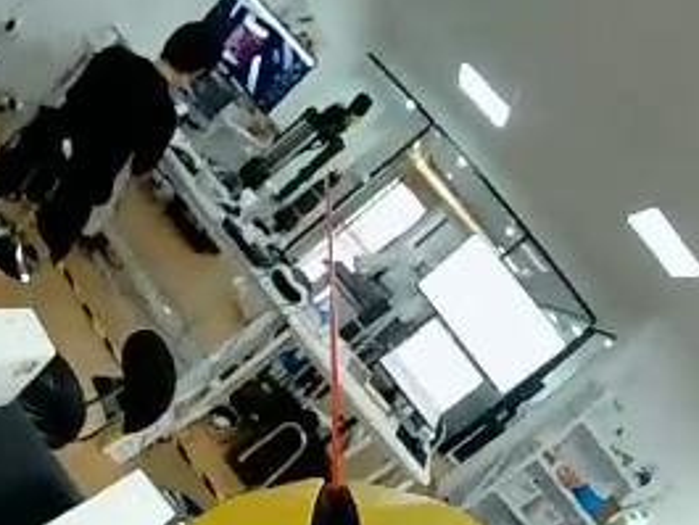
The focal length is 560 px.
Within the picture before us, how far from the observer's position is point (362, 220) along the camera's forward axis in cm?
580.7

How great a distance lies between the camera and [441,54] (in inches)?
190.32

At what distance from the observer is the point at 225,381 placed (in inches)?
79.81

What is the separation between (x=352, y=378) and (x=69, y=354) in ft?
3.565

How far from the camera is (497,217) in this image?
19.060 feet

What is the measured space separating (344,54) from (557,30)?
11.410 ft

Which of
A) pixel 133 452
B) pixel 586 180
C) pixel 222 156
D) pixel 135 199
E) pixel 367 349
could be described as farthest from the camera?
pixel 222 156

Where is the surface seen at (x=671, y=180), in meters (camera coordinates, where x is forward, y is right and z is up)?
(2.794, 1.854, 0.456)

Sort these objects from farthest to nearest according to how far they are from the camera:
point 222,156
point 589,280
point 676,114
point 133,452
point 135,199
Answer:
point 589,280
point 222,156
point 135,199
point 676,114
point 133,452

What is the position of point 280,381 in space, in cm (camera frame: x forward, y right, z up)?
(334.1, -41.8, -72.8)

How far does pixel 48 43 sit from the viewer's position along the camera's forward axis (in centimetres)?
270.6

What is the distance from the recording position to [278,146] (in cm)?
414.9

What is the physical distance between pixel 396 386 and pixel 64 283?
1.514 meters

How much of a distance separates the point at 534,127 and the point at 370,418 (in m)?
3.165

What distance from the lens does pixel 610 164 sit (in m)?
3.425

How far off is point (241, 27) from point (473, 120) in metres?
3.561

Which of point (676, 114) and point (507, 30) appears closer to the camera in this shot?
point (676, 114)

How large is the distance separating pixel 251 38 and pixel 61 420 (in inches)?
77.21

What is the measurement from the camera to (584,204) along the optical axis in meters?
4.415

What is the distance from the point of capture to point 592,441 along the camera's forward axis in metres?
4.332

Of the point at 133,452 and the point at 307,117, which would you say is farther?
the point at 307,117

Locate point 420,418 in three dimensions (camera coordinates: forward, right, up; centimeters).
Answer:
(218.8, 29.0, -63.2)

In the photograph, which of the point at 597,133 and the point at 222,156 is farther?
the point at 222,156
